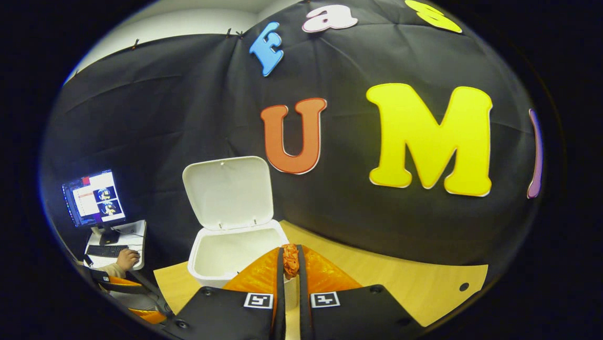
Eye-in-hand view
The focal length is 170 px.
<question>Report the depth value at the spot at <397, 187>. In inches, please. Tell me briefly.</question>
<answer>In this image, the depth of the spot at <397, 187> is roughly 15.7 inches.</answer>
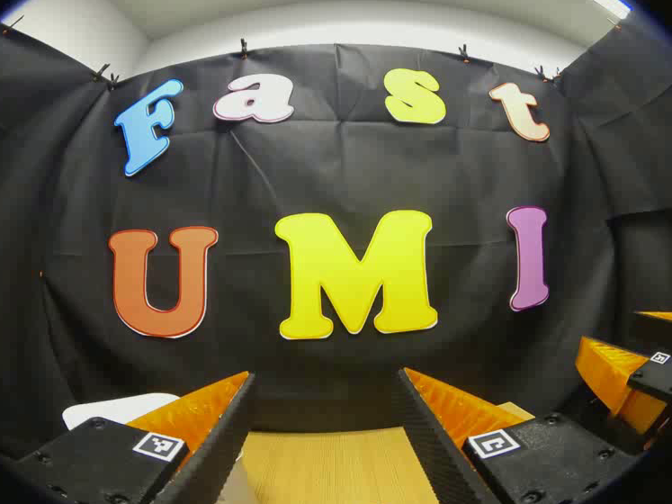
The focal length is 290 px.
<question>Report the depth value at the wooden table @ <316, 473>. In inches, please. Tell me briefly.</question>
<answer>In this image, the depth of the wooden table @ <316, 473> is roughly 17.1 inches.</answer>
